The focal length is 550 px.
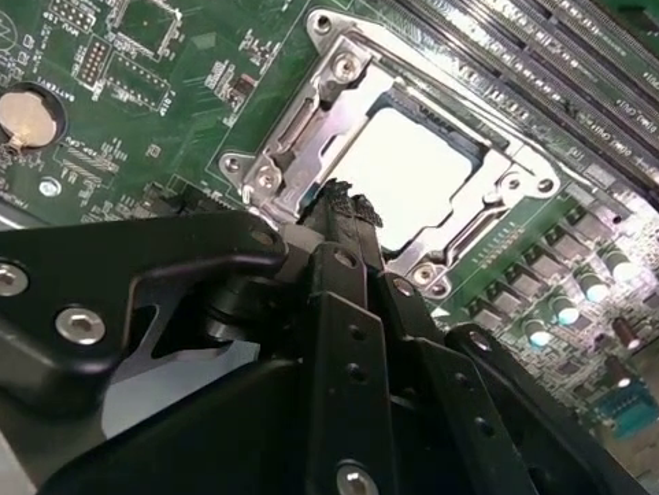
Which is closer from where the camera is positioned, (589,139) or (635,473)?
(589,139)

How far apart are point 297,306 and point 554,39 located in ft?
0.381

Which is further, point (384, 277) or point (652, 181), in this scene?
point (652, 181)

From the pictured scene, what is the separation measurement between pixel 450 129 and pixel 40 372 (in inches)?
5.82

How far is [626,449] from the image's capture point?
243 mm

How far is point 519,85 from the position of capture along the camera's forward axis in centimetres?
17.1

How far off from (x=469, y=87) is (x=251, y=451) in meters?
0.141

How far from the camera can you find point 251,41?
0.550ft

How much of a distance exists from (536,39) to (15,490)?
0.552 feet

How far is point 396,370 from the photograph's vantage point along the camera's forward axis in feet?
0.339

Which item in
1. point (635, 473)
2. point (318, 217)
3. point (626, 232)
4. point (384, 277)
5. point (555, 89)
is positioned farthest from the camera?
point (635, 473)

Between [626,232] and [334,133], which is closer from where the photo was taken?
[334,133]

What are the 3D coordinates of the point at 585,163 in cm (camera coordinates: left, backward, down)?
(-8.7, -18.9, -2.8)

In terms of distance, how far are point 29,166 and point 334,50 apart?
0.118m

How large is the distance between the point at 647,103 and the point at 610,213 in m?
0.042

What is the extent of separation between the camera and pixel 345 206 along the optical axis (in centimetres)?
15.6

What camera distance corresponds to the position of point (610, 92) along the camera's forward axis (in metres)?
0.173

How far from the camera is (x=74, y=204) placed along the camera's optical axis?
7.88 inches

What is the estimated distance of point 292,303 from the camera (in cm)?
11.3

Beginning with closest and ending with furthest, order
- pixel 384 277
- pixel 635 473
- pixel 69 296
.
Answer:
1. pixel 69 296
2. pixel 384 277
3. pixel 635 473

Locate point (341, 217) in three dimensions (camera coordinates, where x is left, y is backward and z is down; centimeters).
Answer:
(-0.3, -14.8, -0.8)

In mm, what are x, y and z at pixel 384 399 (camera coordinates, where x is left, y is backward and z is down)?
(-8, -79, 22)

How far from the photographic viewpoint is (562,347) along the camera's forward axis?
0.234 metres
